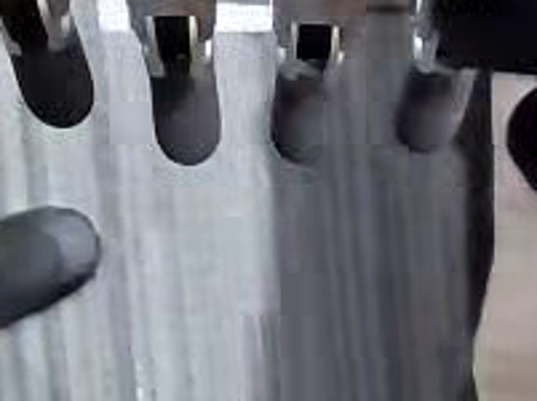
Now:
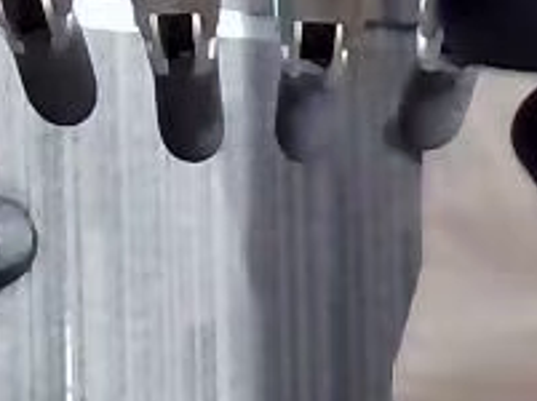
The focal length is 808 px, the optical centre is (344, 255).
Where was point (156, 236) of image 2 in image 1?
[210, 232]
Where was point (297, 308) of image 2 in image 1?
[346, 291]
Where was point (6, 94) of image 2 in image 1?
hidden
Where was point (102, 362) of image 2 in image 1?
[170, 356]
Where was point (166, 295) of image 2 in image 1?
[224, 287]
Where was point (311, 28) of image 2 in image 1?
on the gripper
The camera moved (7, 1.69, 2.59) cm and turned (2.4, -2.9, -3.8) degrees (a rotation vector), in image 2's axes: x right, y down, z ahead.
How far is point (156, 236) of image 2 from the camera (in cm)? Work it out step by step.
In image 1: (210, 232)
Lens distortion: small
With the camera's turn undone = (210, 232) rotated by (-2.4, 2.9, 3.8) degrees = (252, 258)
Parallax in x = 252 − 156 = 96 px
Pixels from centre = 252 − 344 = -92 px
Depth = (focal length × move right − pixels from centre × move ahead) ÷ parallax = (808 × 7 − (-92) × 2.59) ÷ 96 = (5656 − (-238.28)) ÷ 96 = 5894.28 ÷ 96 = 61.4 cm
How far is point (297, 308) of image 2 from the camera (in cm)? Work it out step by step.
In image 1: (346, 291)
Lens distortion: small
With the camera's turn undone = (346, 291) rotated by (-2.4, 2.9, 3.8) degrees = (383, 326)
Parallax in x = 383 − 297 = 86 px
Pixels from centre = 383 − 344 = 39 px
Depth = (focal length × move right − pixels from centre × move ahead) ÷ parallax = (808 × 7 − 39 × 2.59) ÷ 86 = (5656 − 101.01) ÷ 86 = 5554.99 ÷ 86 = 64.6 cm
